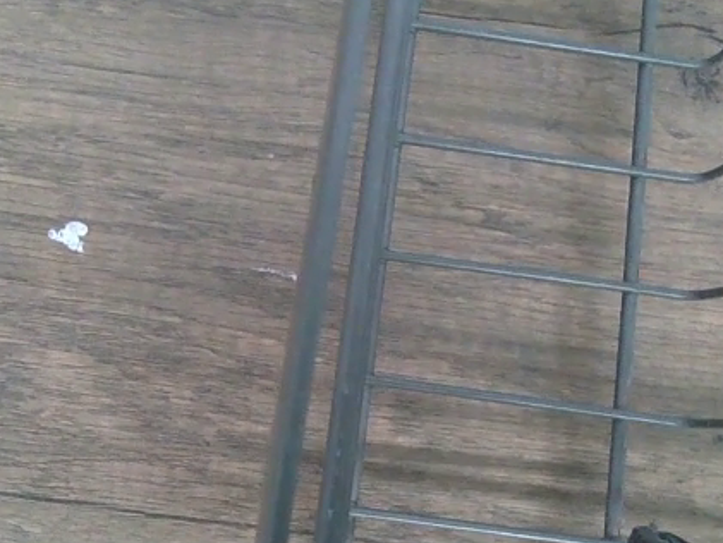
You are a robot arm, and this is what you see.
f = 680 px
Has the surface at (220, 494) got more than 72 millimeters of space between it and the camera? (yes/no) yes
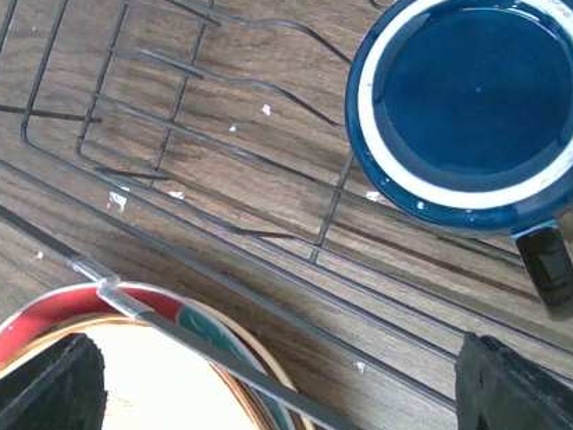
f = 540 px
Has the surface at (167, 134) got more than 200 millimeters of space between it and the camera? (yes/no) yes
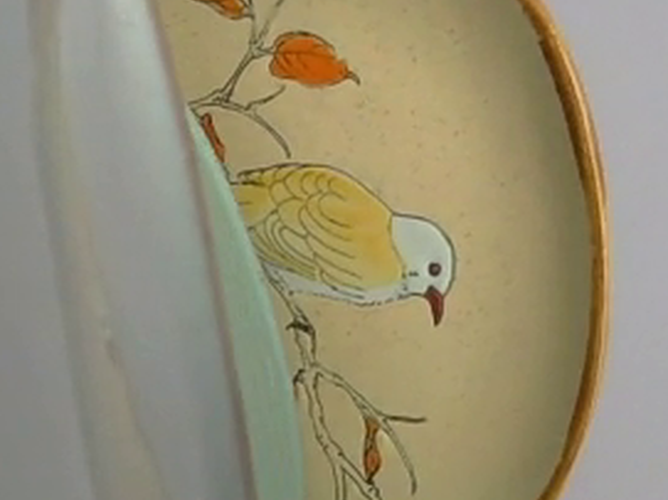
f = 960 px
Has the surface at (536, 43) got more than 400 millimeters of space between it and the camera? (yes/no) no
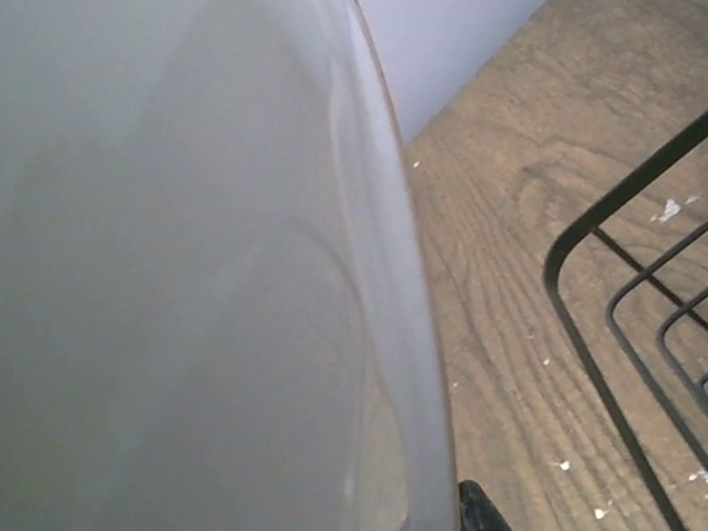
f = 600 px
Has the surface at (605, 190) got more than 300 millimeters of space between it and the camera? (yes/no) yes
